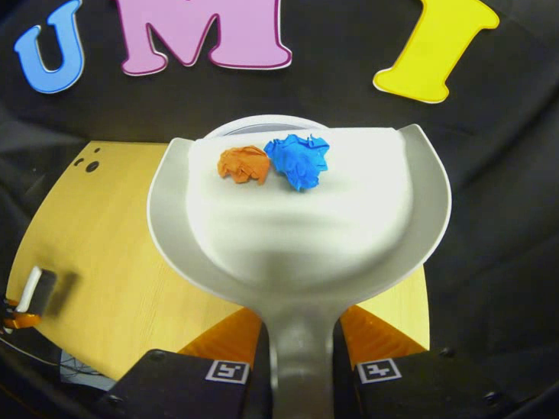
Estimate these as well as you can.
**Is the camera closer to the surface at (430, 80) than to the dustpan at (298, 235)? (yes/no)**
No.

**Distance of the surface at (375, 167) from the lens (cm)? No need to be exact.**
17 cm.

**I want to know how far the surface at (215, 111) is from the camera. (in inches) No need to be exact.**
18 in.

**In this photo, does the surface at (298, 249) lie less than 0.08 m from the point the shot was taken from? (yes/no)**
No.

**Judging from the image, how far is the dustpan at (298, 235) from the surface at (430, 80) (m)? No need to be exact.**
0.39 m.

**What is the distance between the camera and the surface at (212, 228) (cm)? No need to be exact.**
18 cm.

